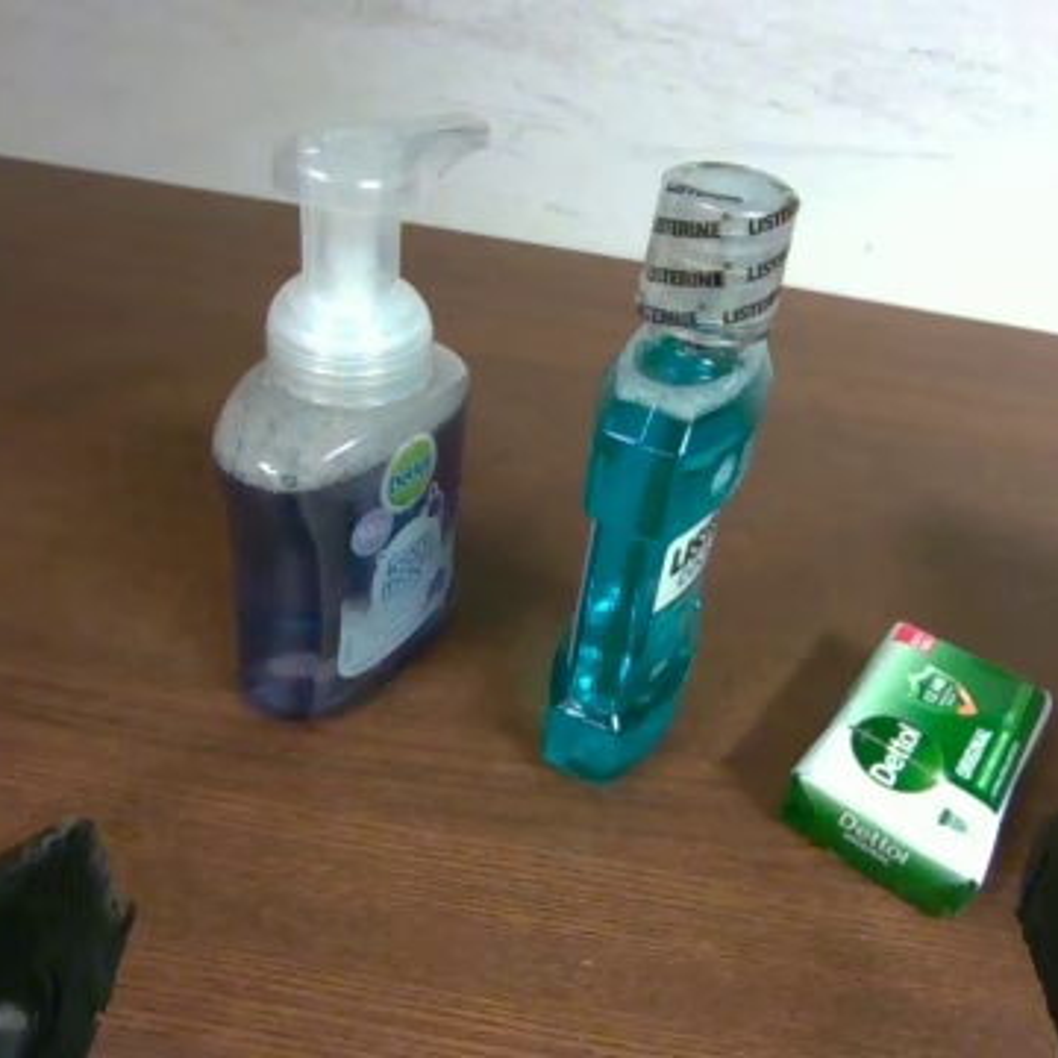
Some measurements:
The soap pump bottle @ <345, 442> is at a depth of 237 millimeters.
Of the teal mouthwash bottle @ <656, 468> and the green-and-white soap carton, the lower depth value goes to the teal mouthwash bottle.
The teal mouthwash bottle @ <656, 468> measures 37 millimeters across.
